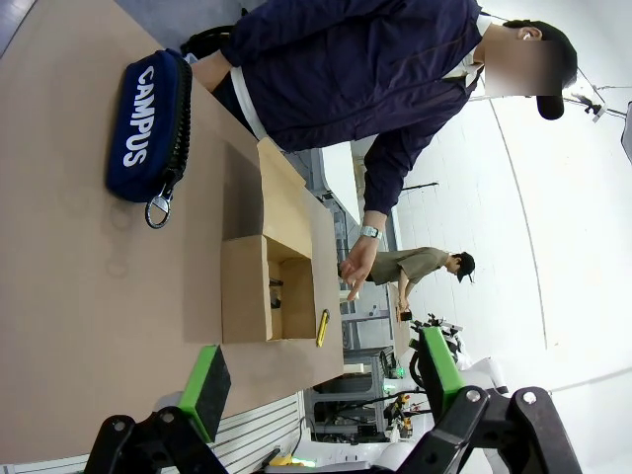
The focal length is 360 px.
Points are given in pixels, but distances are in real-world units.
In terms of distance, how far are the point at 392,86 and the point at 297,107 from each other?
21.9cm

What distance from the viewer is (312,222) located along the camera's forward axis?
111.4 cm

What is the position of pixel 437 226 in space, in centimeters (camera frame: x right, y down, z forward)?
(154.1, -19.6, 436.1)

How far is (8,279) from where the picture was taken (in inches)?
9.74

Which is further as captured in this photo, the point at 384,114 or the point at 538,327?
the point at 538,327

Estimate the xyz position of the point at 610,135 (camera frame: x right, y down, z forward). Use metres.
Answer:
(4.027, -1.454, 3.533)

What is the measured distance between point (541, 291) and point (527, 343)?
634mm

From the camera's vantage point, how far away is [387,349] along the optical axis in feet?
9.57

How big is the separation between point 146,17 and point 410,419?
342.1 cm

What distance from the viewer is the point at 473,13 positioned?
61.5 cm

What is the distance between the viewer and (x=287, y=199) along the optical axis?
0.74 metres

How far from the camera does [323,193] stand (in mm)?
1408

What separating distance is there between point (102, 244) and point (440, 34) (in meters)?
0.72

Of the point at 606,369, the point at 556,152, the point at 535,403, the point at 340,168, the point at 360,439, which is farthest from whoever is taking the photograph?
the point at 556,152

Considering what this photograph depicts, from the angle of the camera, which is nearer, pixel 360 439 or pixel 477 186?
pixel 360 439

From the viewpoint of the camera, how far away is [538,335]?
356.3 centimetres

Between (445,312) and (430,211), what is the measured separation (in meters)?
1.30

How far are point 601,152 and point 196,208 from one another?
5.13m

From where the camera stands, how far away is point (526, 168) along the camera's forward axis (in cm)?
402.5

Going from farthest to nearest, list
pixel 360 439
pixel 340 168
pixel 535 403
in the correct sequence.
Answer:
pixel 360 439, pixel 340 168, pixel 535 403

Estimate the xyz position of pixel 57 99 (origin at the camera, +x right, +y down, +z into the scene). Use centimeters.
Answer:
(-30.2, -16.7, 31.5)

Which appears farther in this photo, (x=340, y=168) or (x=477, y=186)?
(x=477, y=186)

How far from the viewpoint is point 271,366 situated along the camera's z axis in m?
0.73
